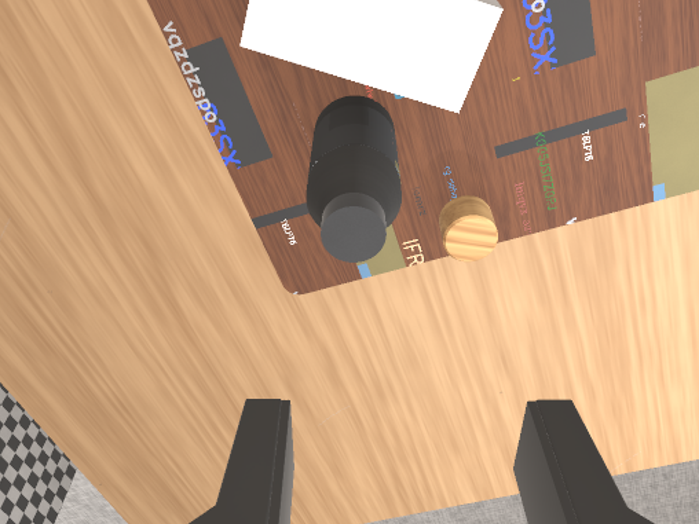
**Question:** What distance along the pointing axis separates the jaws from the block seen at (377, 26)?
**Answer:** The block seen at (377, 26) is 21 cm ahead.

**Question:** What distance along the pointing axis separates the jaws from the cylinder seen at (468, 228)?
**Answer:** The cylinder seen at (468, 228) is 26 cm ahead.

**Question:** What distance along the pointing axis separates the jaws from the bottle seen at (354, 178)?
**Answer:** The bottle seen at (354, 178) is 19 cm ahead.

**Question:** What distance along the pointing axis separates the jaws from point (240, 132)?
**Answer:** Point (240, 132) is 29 cm ahead.

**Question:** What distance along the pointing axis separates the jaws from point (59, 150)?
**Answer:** Point (59, 150) is 29 cm ahead.

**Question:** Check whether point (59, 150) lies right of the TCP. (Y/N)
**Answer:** N

